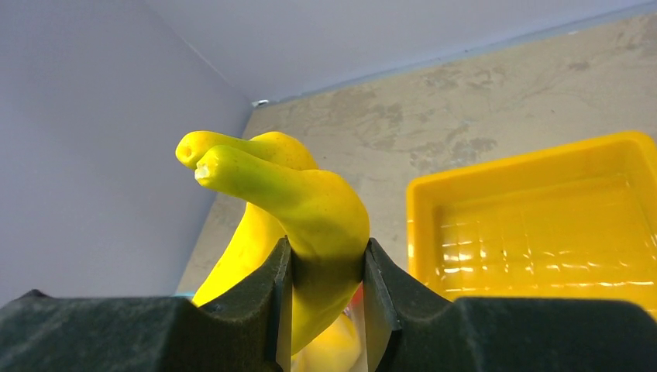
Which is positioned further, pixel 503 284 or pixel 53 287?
pixel 53 287

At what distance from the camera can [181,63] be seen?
0.77m

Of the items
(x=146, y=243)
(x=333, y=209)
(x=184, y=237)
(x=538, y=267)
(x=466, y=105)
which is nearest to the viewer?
(x=333, y=209)

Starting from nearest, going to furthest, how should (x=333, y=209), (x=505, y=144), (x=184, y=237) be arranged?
(x=333, y=209), (x=505, y=144), (x=184, y=237)

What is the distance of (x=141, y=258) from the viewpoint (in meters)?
0.67

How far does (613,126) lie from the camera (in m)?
0.40

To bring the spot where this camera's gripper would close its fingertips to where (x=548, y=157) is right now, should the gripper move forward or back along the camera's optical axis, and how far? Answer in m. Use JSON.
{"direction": "forward", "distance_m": 0.214}

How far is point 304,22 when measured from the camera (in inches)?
25.46

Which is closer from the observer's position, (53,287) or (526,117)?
(526,117)

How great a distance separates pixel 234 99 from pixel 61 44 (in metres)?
0.37

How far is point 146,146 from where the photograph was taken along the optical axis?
69.5 centimetres

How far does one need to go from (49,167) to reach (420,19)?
26.89 inches

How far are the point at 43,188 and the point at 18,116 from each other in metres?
0.12

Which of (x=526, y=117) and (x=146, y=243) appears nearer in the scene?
(x=526, y=117)

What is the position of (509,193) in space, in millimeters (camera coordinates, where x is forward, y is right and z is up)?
(417, 217, -3)

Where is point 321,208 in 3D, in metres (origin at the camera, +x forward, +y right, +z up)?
(0.112, -0.004, -0.006)

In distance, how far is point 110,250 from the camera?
0.63m

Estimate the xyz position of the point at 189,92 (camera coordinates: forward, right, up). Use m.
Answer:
(0.782, -0.340, 0.229)

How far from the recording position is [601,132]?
1.309ft

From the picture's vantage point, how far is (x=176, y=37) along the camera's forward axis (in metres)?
0.76

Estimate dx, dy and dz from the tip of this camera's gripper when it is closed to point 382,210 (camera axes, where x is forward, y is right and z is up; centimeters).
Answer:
(37.0, 7.5, -0.4)

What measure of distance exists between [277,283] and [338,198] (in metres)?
0.04

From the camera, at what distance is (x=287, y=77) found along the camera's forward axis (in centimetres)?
80.1

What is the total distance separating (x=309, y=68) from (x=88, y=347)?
2.550 ft

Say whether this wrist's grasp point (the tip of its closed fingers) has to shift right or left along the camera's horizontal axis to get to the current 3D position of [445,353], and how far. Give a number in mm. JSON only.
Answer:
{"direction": "right", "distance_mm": 16}

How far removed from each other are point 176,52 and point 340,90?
0.39 metres

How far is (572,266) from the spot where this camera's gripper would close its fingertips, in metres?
0.33
